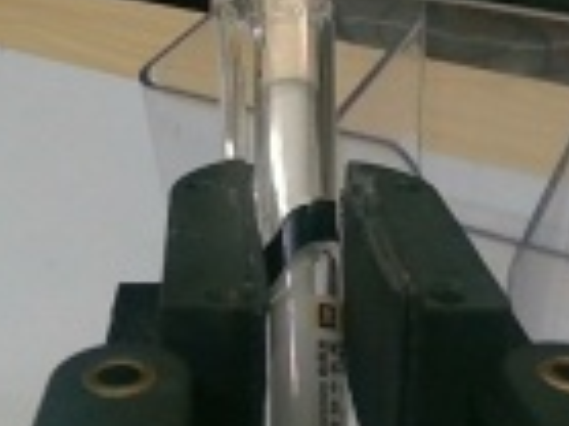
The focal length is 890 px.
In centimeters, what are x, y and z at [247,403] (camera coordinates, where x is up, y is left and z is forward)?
(-1.6, 0.3, 7.7)

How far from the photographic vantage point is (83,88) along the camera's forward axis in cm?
38.6

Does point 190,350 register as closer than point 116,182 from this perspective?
Yes

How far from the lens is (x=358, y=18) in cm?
20.9

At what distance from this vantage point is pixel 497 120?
8.59 inches

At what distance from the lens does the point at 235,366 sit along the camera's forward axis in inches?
2.97

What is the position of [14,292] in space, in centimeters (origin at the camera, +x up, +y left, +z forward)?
(-2.6, 8.9, 28.7)

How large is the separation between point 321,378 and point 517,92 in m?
0.135

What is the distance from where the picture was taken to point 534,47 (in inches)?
8.14

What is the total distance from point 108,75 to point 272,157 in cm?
29.8

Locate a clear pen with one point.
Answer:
(288, 83)

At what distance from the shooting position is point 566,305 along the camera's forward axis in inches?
6.54

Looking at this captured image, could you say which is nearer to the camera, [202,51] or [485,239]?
[485,239]

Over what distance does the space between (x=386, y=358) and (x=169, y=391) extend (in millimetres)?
23

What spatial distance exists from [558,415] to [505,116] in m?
0.159

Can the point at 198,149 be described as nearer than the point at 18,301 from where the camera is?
Yes

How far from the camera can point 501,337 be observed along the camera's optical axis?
0.075m

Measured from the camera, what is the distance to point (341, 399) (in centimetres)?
9.8
